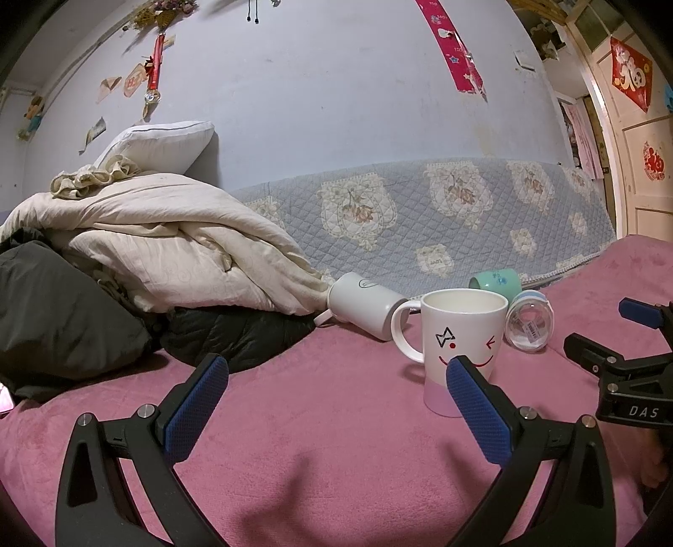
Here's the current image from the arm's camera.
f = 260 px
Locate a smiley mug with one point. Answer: (461, 341)
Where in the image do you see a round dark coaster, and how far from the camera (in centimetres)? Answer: No round dark coaster in view, so I can't say.
